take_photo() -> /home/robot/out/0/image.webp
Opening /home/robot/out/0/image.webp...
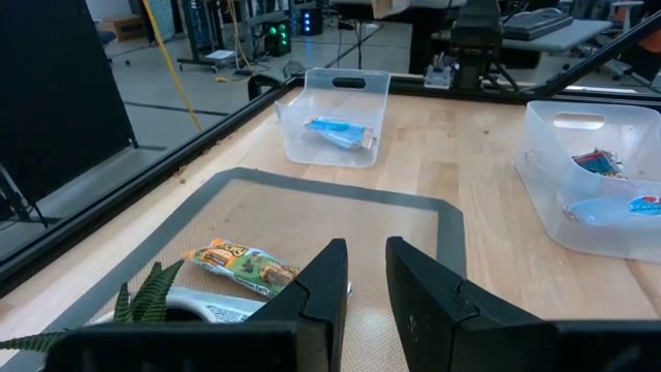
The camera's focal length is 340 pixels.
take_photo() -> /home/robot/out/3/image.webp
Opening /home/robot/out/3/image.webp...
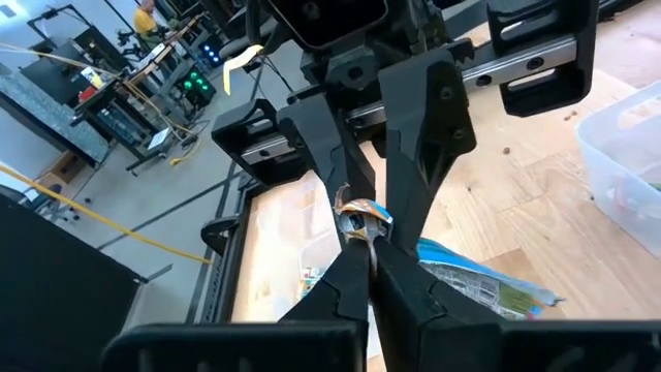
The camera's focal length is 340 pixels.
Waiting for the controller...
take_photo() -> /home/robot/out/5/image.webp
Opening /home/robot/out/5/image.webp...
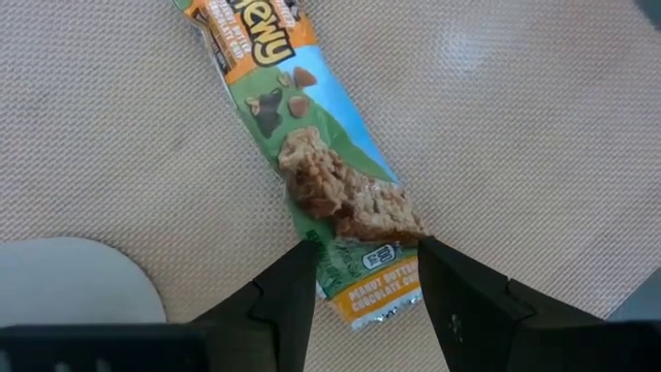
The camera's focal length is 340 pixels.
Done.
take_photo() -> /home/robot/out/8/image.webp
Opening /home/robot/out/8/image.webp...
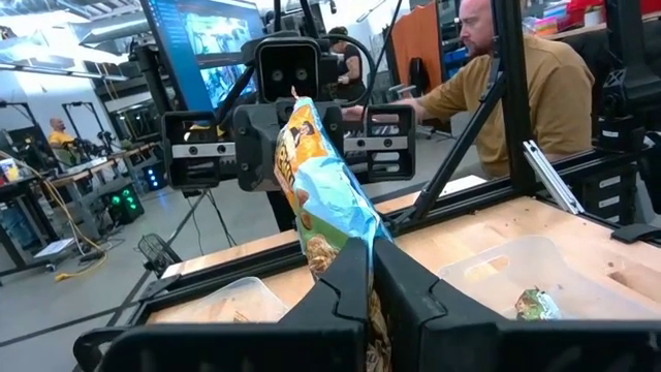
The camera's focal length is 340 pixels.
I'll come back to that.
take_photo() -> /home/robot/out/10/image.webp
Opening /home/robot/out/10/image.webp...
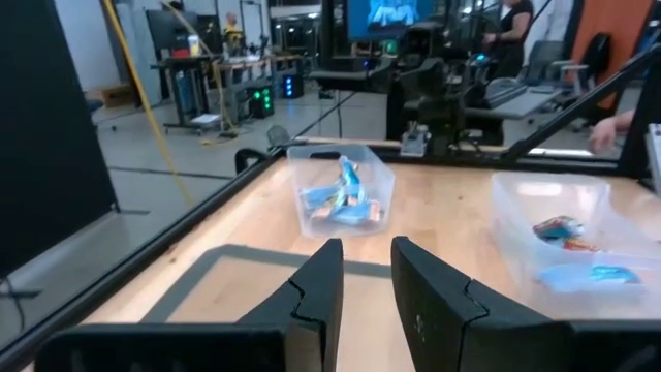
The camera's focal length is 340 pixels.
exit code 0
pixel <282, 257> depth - 0.43 m
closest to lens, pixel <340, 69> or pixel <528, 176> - Pixel <528, 176>
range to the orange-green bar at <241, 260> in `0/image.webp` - 0.27 m
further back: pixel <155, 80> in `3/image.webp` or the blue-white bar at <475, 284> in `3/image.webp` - Pixel <155, 80> in `3/image.webp`
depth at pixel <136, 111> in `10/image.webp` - 5.39 m
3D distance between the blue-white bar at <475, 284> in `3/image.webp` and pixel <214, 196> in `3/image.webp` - 2.71 m
